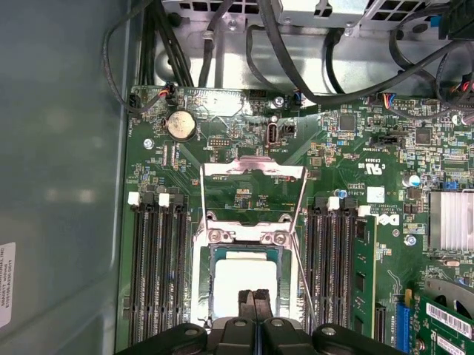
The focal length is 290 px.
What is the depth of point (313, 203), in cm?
20.9
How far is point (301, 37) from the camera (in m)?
0.237
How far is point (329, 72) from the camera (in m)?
0.228
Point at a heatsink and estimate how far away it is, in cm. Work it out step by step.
Position in the image: (452, 208)
Opposite edges: (451, 191), (451, 251)
Apparent size = 251 - 191 = 60 px
Actual size ≈ 4.2 cm
Distance from the camera = focal length · actual size / apparent size = 290 · 4.2 / 60 = 20.3 cm
